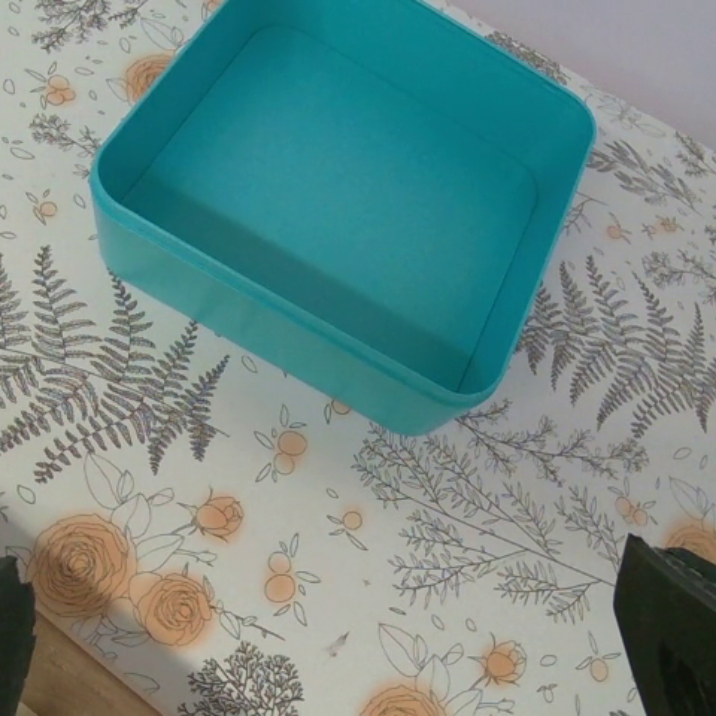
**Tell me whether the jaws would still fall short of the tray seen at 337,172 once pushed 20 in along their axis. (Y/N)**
N

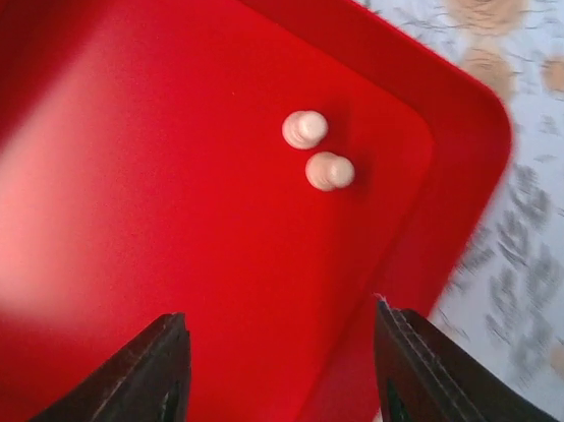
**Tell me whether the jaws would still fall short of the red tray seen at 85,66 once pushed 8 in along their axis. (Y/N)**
N

